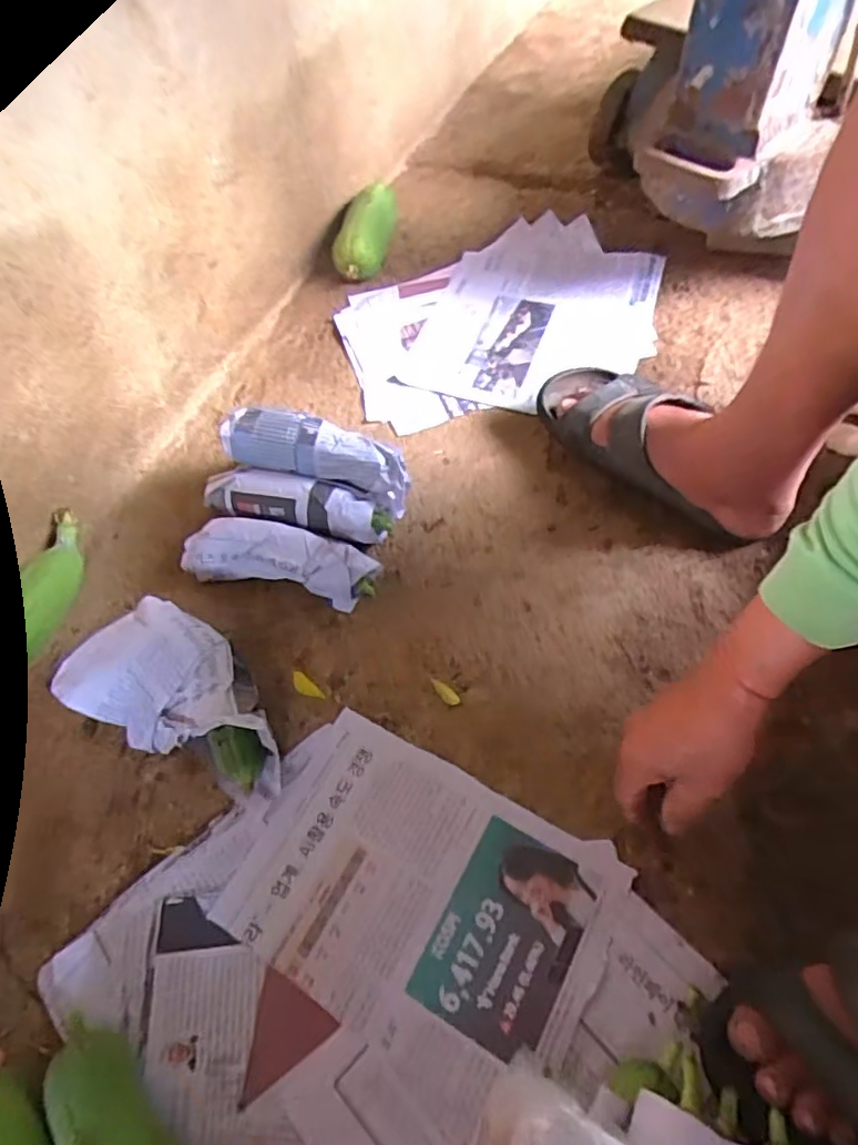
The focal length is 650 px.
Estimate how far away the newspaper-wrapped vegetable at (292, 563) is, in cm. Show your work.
Edge pixels: (188, 538), (374, 579)
True size ≈ 18.9 cm
Size in the image = √((374 − 188)² + (579 − 538)²) = 190 px
Distance from the camera = focal length × true size ÷ size in the image = 650 × 18.9 ÷ 190 = 64.7 cm
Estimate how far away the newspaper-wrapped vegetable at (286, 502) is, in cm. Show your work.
Edge pixels: (207, 482), (393, 525)
True size ≈ 19.4 cm
Size in the image = √((393 − 207)² + (525 − 482)²) = 191 px
Distance from the camera = focal length × true size ÷ size in the image = 650 × 19.4 ÷ 191 = 66.0 cm
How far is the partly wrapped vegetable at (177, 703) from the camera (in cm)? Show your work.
Edge pixels: (66, 656), (280, 789)
True size ≈ 22.1 cm
Size in the image = √((280 − 66)² + (789 − 656)²) = 252 px
Distance from the camera = focal length × true size ÷ size in the image = 650 × 22.1 ÷ 252 = 57.0 cm
